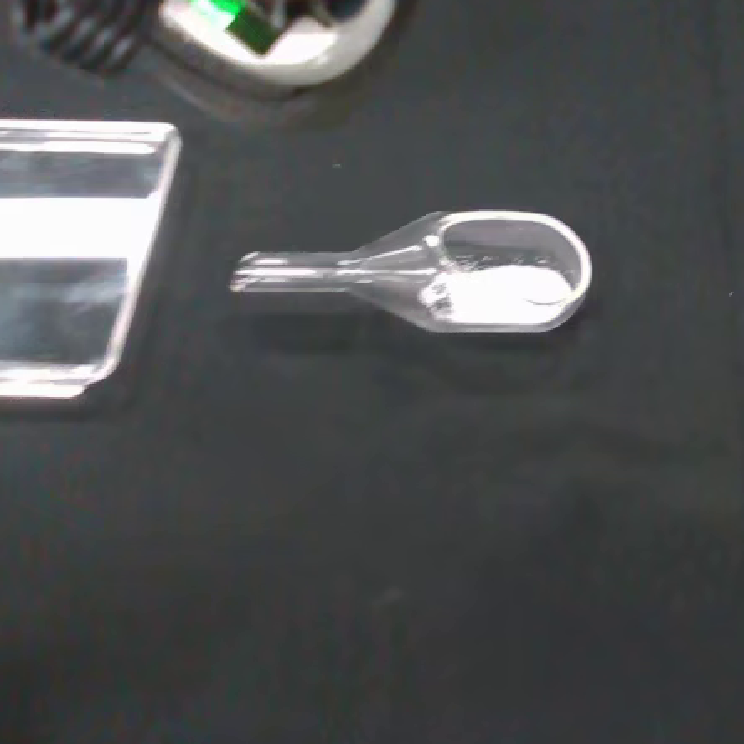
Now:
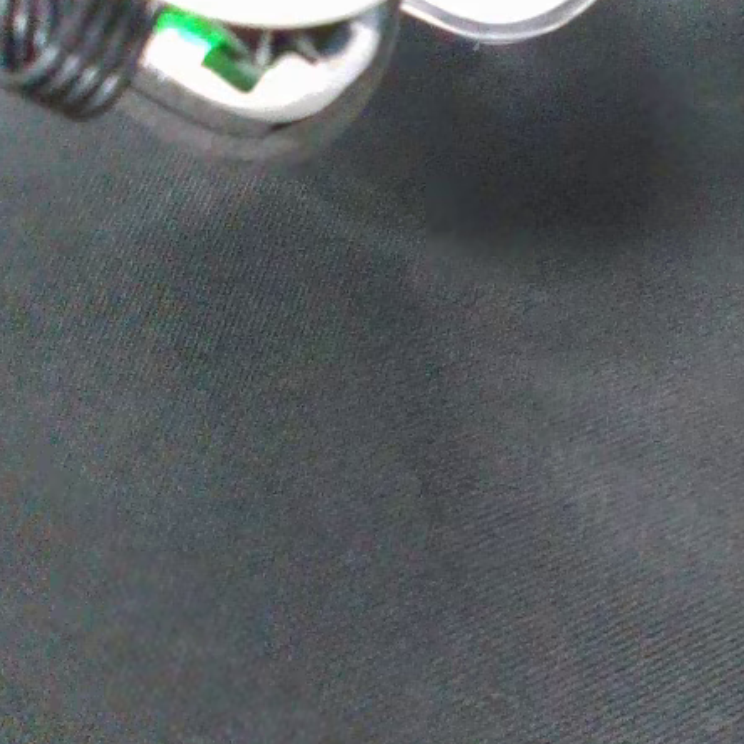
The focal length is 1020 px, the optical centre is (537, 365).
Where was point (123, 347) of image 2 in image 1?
[446, 460]
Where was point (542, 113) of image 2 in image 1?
[589, 305]
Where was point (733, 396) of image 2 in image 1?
[704, 417]
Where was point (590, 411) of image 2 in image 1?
[642, 439]
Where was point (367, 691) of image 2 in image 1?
[579, 570]
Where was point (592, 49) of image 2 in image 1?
[606, 266]
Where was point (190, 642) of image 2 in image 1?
[508, 566]
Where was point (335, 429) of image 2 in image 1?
[538, 472]
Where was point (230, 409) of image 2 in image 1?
[495, 474]
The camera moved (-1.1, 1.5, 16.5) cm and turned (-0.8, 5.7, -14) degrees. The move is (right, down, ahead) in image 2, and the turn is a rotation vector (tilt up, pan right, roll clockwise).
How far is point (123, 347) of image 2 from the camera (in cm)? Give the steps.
In image 1: (446, 460)
Lens distortion: small
Without the rotation = (446, 460) rotated by (0.8, -5.7, 14) degrees = (325, 409)
Parallax in x = 325 - 123 = 202 px
Pixels from centre = 325 - 537 = -212 px
Depth = (focal length * move right - pixels from centre * move ahead) / parallax = (1020 * (-1.1) - (-212) * 16.5) / 202 = (-1122 - (-3498)) / 202 = 2376 / 202 = 11.8 cm
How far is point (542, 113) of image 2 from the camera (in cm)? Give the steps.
In image 1: (589, 305)
Lens distortion: small
Without the rotation = (589, 305) rotated by (0.8, -5.7, 14) degrees = (503, 293)
Parallax in y = 293 - 113 = 180 px
Pixels from centre = 293 - 365 = -72 px
Depth = (focal length * move down - pixels from centre * move ahead) / parallax = (1020 * 1.5 - (-72) * 16.5) / 180 = (1530 - (-1188)) / 180 = 2718 / 180 = 15.1 cm
